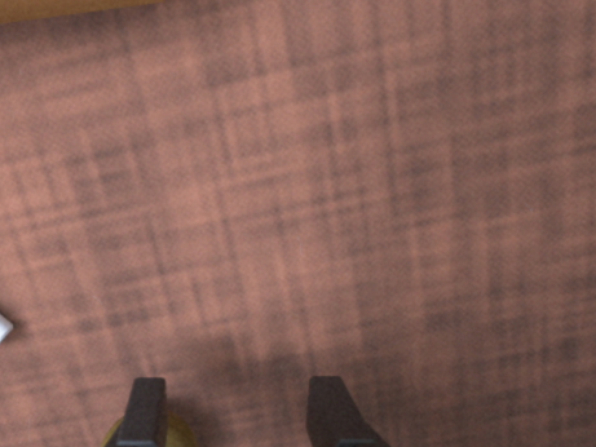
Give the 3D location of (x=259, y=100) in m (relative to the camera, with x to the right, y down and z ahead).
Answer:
(-0.016, -0.043, 0.145)

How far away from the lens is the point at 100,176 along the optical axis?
137 mm

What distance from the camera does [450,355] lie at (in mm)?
186

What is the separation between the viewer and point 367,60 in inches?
5.96

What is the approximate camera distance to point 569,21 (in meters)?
0.164

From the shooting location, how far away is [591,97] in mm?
173

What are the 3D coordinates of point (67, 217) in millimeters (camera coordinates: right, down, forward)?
(-88, -2, 137)

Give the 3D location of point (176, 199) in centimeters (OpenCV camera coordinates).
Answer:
(-4.7, -0.9, 14.6)

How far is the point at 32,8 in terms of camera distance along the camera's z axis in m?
0.113

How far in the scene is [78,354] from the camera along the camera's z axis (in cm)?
14.9

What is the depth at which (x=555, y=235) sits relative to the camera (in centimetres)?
18.3

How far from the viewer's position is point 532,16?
161mm
